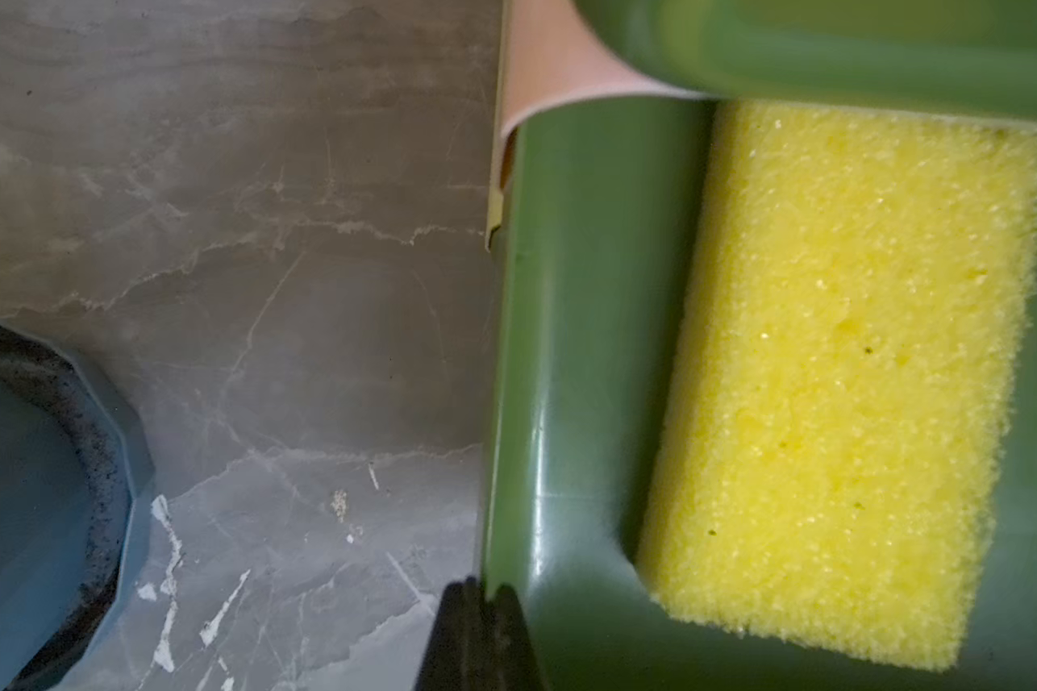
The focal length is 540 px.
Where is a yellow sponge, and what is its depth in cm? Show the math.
Position in the image: (847, 384)
Edges: (677, 346), (1009, 407)
Apparent size = √((1009 - 677)² + (407 - 346)²) = 338 px
Physical size ≈ 7.6 cm
Distance = focal length × physical size / apparent size = 540 × 7.6 / 338 = 12.1 cm
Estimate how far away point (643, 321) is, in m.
0.140
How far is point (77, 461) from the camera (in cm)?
19.8
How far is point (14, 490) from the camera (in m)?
0.162
